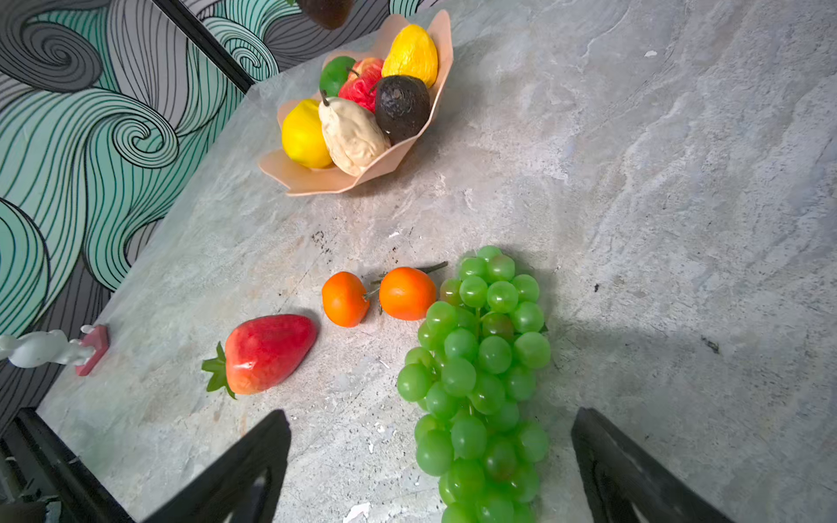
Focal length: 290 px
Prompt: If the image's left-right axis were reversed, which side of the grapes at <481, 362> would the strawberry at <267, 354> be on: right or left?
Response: right

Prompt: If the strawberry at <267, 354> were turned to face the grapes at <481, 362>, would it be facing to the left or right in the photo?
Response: right

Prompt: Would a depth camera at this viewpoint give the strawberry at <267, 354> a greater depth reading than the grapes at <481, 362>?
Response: yes

